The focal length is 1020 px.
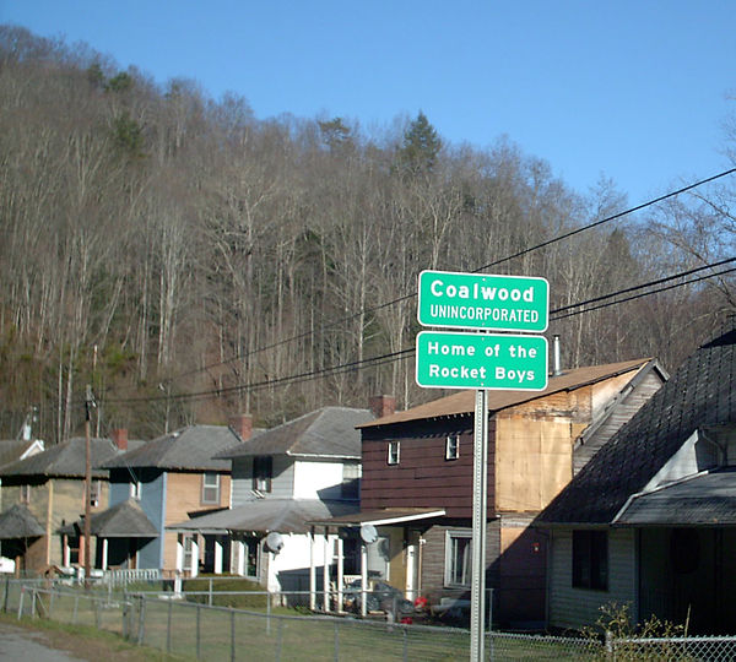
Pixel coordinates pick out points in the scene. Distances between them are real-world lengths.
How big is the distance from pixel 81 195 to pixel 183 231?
7.39m

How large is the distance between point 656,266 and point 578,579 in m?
26.8

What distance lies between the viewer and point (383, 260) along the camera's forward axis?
59.5 metres

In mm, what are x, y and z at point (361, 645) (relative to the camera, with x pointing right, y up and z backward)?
(-113, -5287, -17109)

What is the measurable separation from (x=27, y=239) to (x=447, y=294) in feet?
210

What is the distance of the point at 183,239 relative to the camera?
68.2 m

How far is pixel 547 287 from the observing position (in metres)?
8.34

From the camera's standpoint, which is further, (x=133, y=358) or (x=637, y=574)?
(x=133, y=358)

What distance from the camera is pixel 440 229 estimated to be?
56781mm

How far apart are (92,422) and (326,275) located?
60.7 feet

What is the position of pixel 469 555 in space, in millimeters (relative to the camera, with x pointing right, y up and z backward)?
(2827, -6287, -28438)

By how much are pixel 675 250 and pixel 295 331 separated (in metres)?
29.2

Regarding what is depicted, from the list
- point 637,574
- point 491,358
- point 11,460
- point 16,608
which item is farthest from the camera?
point 11,460

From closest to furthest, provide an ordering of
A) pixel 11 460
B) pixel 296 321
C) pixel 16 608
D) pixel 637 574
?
1. pixel 637 574
2. pixel 16 608
3. pixel 11 460
4. pixel 296 321

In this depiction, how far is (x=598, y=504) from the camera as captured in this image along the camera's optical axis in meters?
21.4

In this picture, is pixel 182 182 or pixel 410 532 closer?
pixel 410 532

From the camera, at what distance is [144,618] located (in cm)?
2069

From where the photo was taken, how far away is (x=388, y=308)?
57188 mm

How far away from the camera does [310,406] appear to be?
60.0 metres

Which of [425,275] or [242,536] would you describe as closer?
[425,275]

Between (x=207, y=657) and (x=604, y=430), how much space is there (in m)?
14.7

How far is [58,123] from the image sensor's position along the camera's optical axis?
7325 centimetres

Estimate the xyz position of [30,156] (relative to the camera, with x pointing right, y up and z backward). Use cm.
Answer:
(-2272, 1175, -6844)
